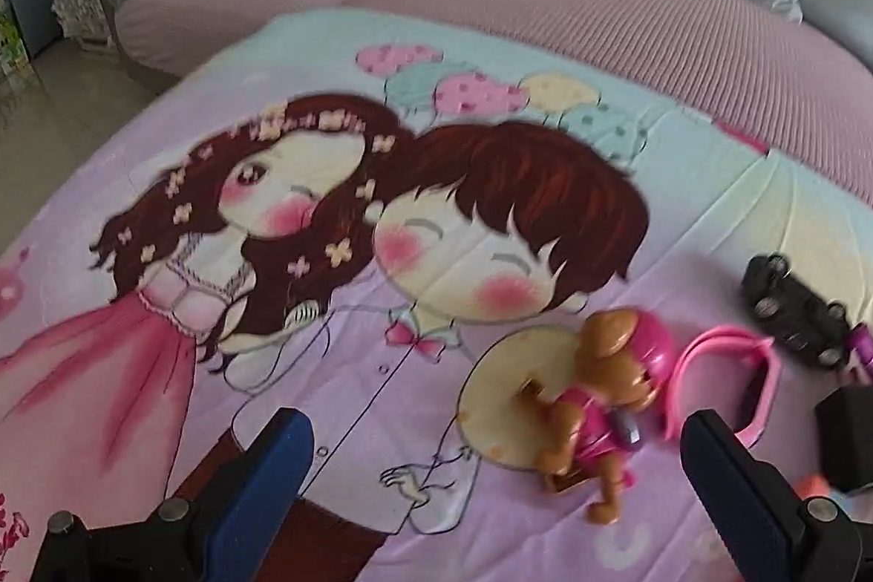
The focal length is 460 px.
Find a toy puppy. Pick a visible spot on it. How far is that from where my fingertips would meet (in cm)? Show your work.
Where the fingertips would meet: at (493, 405), depth ≈ 13.1 cm
Toy puppy: at (626, 352), depth ≈ 15.7 cm
Forward = object depth − fingertip depth = 15.7 − 13.1 = 2.6 cm
Right of the fingertips ≈ 4.7 cm
Down from the fingertips ≈ -1.1 cm
Total distance = √(forward² + right² + down²) = √(2.6² + 4.7² + (-1.1)²) = 5.5 cm
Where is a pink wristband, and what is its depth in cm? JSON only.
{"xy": [724, 339], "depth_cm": 18.3}
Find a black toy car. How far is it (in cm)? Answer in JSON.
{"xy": [811, 326], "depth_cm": 18.2}
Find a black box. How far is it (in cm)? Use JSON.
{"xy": [860, 450], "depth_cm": 14.3}
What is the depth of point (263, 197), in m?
0.226
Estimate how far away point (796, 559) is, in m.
0.057
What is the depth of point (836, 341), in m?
0.176
